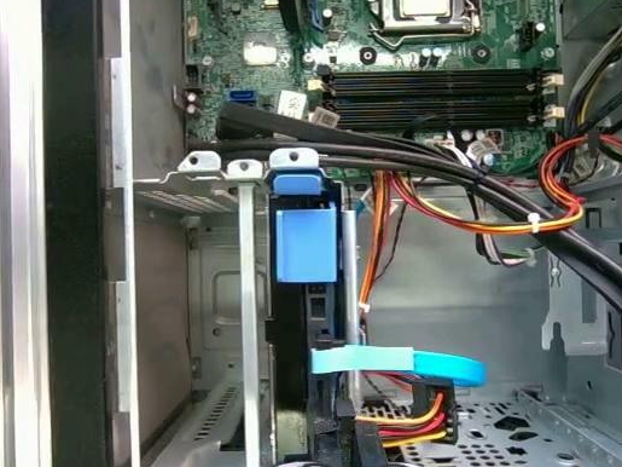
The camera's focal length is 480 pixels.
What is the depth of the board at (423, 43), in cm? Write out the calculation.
Actual size ≈ 24.6 cm
Endpoints: (185, 47), (555, 42)
Size in the image = √((555 − 185)² + (47 − 42)²) = 370 px
Depth = focal length × actual size / size in the image = 480 × 24.6 / 370 = 31.9 cm
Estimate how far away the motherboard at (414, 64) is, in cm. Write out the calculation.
Actual size ≈ 24.5 cm
Endpoints: (186, 64), (558, 64)
Size in the image = 558 − 186 = 372 px
Depth = focal length × actual size / size in the image = 480 × 24.5 / 372 = 31.6 cm
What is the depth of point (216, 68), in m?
0.313
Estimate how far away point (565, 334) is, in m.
0.270
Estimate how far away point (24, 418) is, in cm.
32.9
